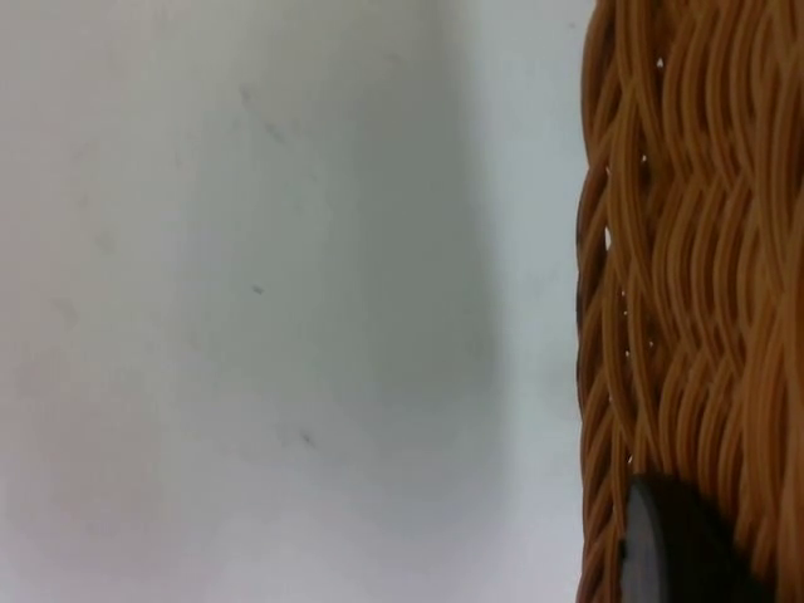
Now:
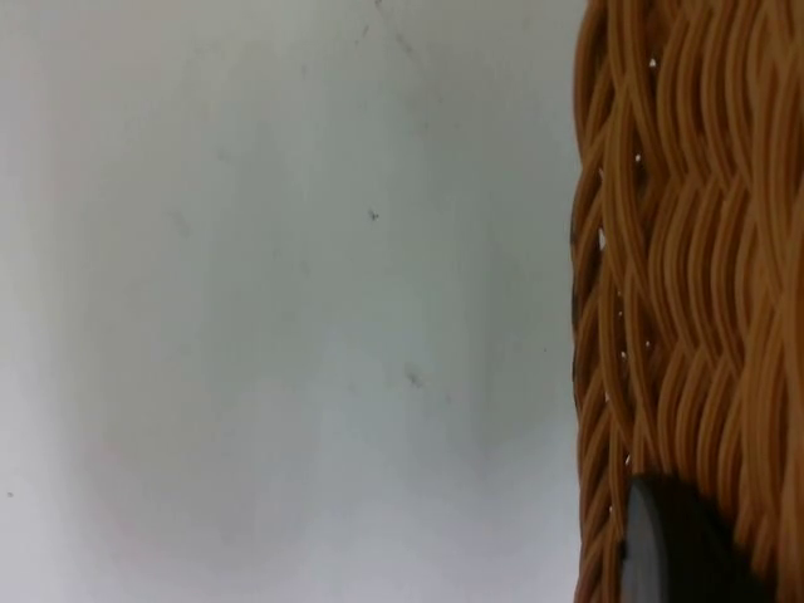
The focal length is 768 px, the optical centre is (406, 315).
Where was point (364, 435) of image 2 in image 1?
[261, 494]
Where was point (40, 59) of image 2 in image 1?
out of view
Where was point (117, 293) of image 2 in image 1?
[11, 377]
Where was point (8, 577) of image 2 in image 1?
out of view
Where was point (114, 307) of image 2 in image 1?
[9, 390]
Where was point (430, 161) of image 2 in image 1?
[309, 238]
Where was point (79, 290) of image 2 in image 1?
out of view
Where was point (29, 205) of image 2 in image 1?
out of view
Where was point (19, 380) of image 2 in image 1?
out of view
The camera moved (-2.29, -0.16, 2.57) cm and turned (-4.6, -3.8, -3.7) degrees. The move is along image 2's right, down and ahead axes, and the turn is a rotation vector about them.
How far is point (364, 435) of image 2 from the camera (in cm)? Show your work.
Match in image 1: (261, 494)
Lens distortion: small
Without the rotation = (261, 494) rotated by (4.6, 3.8, 3.7) degrees = (306, 421)
Parallax in x = 306 - 364 = -58 px
Pixels from centre = 306 - 406 = -100 px
Depth = (focal length * move right - pixels from centre * move ahead) / parallax = (768 * (-2.29) - (-100) * 2.57) / (-58) = (-1758.72 - (-257)) / (-58) = -1501.72 / (-58) = 25.9 cm
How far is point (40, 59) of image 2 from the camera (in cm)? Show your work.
Match in image 1: out of view, so can't triangulate
Depth by eye ≈ 20.4 cm
